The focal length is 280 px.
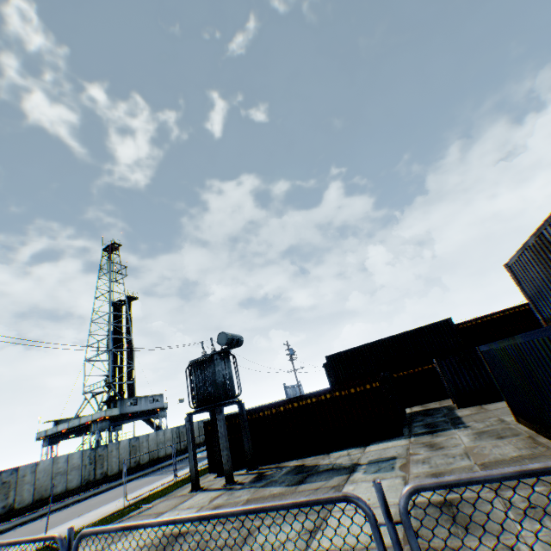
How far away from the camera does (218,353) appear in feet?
54.1

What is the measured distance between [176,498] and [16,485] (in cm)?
1766

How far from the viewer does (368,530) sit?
604 cm

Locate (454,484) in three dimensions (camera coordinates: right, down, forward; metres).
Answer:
(1.26, 1.48, 1.95)

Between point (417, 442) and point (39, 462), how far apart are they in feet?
95.4

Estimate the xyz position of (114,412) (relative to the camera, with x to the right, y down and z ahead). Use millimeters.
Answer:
(-19379, 16573, 33250)

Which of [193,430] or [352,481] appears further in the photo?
[193,430]

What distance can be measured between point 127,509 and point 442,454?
15105 millimetres

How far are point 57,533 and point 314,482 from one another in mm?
9191

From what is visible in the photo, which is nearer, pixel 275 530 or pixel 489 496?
pixel 489 496

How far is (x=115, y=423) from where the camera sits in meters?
34.2

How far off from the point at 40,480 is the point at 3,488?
7.67 feet

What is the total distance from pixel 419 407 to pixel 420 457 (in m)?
13.3

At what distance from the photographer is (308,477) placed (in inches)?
436

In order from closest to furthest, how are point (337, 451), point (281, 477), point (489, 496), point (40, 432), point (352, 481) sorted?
point (489, 496) → point (352, 481) → point (281, 477) → point (337, 451) → point (40, 432)

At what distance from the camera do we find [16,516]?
805 inches

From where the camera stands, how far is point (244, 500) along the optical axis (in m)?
10.3

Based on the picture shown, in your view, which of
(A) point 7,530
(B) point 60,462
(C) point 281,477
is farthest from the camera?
(B) point 60,462

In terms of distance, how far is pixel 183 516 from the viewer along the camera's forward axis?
2.75 m

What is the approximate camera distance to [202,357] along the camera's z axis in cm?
1673

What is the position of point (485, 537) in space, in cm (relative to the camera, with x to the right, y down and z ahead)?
(368, 458, 482)

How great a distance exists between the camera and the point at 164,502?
524 inches

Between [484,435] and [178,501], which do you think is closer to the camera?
[484,435]
